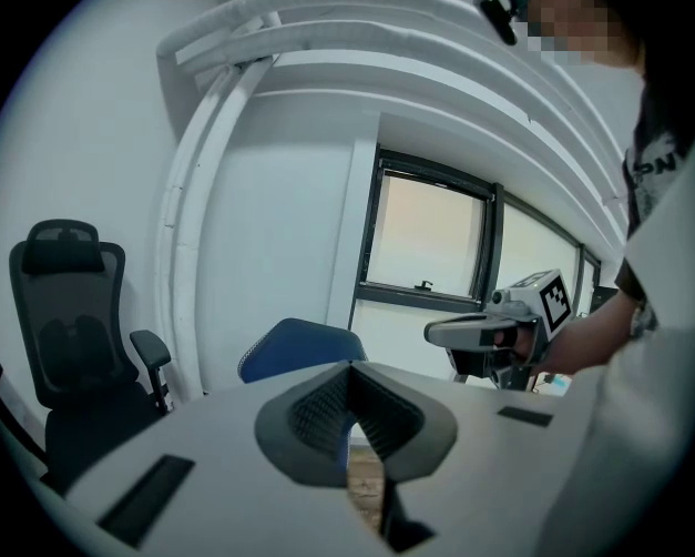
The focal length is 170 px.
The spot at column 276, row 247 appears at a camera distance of 67.9cm.
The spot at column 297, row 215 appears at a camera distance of 66.7cm.
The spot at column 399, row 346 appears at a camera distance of 105.0cm.
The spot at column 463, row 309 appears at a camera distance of 97.8cm.
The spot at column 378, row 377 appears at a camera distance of 8.6cm.
